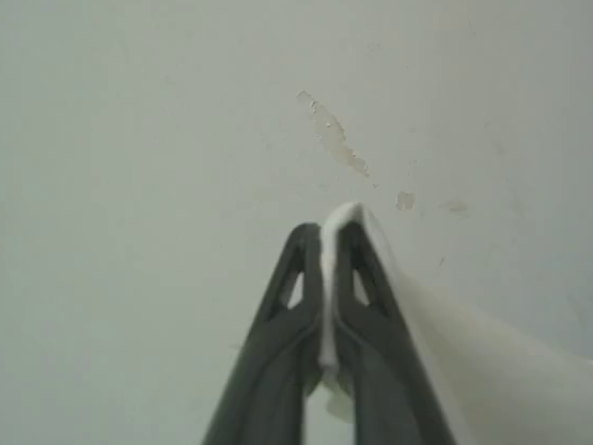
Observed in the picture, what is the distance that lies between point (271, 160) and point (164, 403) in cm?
20.0

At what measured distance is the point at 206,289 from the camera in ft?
1.33

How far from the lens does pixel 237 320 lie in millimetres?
408

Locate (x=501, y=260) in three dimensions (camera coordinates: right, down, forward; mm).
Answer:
(173, 32, 427)

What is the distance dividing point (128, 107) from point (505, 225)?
0.31 m

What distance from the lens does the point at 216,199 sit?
1.323 feet

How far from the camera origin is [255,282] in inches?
16.05

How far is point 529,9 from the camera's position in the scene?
0.42m

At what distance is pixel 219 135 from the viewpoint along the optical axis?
15.82 inches

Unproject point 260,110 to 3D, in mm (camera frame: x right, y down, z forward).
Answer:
(-27, -86, 404)

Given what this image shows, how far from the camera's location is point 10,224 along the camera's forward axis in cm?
39.3

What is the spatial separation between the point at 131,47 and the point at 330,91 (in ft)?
0.50

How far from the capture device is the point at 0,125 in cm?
39.1

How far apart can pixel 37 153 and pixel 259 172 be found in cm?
15.9

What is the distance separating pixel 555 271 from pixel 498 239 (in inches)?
2.41

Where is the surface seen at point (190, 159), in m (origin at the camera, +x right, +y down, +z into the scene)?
(-0.079, -0.047, 0.401)

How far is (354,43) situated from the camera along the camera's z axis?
0.41 metres

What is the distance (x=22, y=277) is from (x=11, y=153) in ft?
0.29
